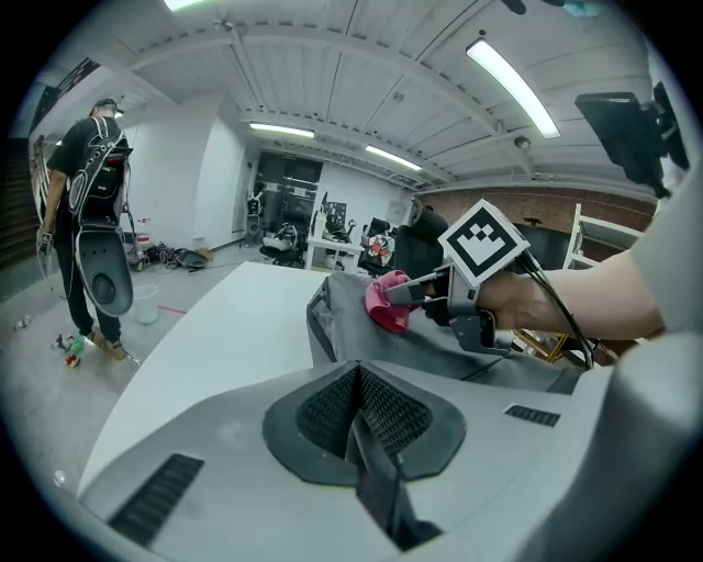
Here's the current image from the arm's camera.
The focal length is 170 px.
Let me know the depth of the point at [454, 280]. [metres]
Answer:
0.159 metres, roughly.
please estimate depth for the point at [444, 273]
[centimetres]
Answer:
That's 17.6 centimetres.
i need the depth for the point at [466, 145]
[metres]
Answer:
I'd estimate 2.000 metres.
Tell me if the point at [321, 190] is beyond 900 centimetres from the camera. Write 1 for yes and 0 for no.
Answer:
0
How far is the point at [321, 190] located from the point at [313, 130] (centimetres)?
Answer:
Roughly 213.4 centimetres in a straight line.
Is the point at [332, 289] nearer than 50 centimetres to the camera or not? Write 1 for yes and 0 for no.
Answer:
1
